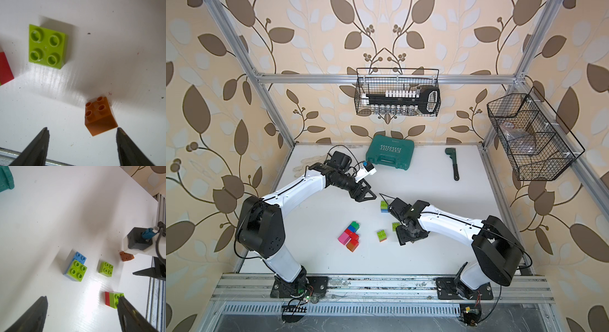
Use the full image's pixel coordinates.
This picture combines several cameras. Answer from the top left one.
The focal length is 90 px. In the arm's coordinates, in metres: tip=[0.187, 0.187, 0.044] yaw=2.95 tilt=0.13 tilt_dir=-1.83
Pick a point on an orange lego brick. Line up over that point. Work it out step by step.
Orange lego brick: at (100, 116)
Going straight down, the gripper lands at: (82, 109)
Offset right in the image ≈ 0.019 m
Offset up in the image ≈ 0.014 m, ignoring height (the point only appears below the landing spot because of the viewpoint)
Image right, in the arm's axes = (cos(yaw), sin(yaw)) = (cos(2.95), sin(2.95)) = (-0.982, 0.190)
Image up, in the arm's axes = (-sin(yaw), cos(yaw)) = (-0.190, -0.982)
Move = offset right × image right + offset up × image up = 0.019 × (-0.982, 0.190) + 0.014 × (-0.190, -0.982) = (-0.021, -0.010) m
New position = tip + move = (0.187, 0.187) + (-0.021, -0.010) = (0.166, 0.177) m
Distance to move = √((-0.021)² + (-0.010)²) = 0.023 m
Lined up to begin with (within 0.02 m)? 0.023 ≥ 0.02, so no
